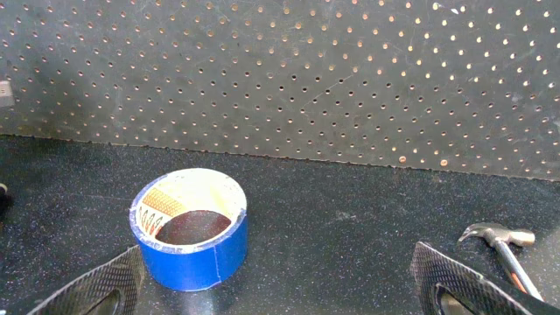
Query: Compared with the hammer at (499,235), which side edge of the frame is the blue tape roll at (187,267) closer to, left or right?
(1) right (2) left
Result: (2) left
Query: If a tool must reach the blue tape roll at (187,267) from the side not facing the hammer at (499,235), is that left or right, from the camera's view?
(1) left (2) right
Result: (1) left
